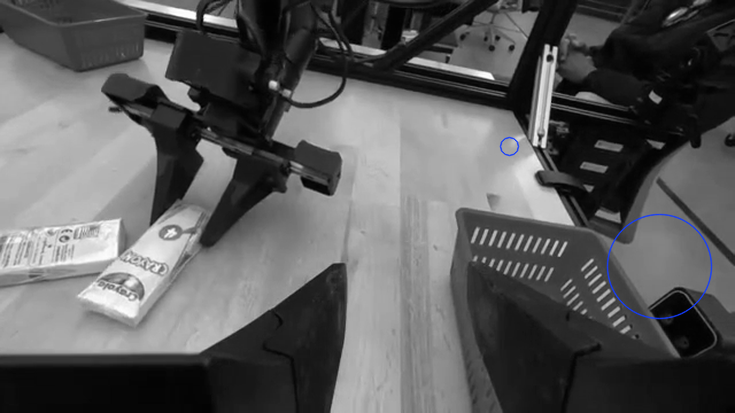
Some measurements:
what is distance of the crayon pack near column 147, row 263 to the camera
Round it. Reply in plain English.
The distance between the camera and the crayon pack near column 147, row 263 comes out to 23 cm.

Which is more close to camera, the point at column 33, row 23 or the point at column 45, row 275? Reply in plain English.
Weighing the point at column 33, row 23 against the point at column 45, row 275 for camera distance, the nearer is the point at column 45, row 275.

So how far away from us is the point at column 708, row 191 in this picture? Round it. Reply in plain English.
In this image, the depth of the point at column 708, row 191 is roughly 222 cm.

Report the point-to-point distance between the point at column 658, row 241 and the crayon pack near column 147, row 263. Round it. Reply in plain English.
The distance of the point at column 658, row 241 from the crayon pack near column 147, row 263 is about 214 cm.

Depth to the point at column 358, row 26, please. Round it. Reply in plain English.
The point at column 358, row 26 is at a depth of 100 cm.

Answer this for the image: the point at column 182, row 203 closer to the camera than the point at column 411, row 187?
yes

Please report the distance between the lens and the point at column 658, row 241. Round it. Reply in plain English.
In camera coordinates, the point at column 658, row 241 has a depth of 175 cm.

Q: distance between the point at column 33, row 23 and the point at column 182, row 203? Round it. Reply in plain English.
Taking depth into account, the point at column 33, row 23 and the point at column 182, row 203 are 33 cm apart.

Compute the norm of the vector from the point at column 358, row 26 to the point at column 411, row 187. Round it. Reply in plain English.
From the point at column 358, row 26 to the point at column 411, row 187 it is 79 cm.

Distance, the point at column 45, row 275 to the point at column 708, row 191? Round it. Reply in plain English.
The real-world distance between the point at column 45, row 275 and the point at column 708, row 191 is approximately 300 cm.

